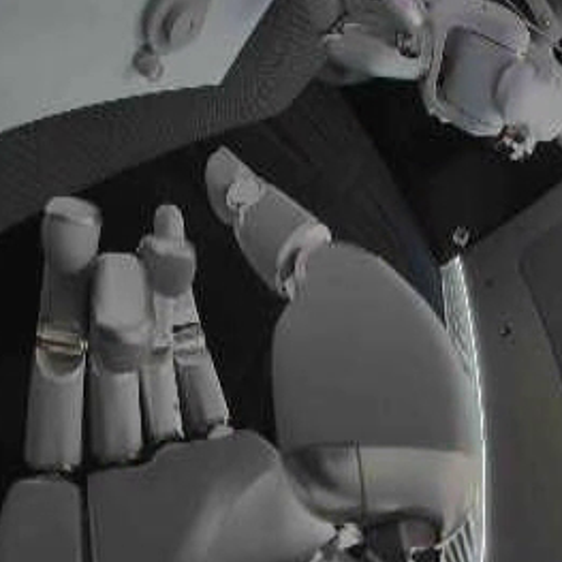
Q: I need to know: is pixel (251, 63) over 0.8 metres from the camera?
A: Nope
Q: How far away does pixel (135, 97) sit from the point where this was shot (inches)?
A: That's 9.3 inches.
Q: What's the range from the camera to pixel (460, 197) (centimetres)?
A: Somewhere near 291.7 centimetres.
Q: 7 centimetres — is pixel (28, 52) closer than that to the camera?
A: Nope
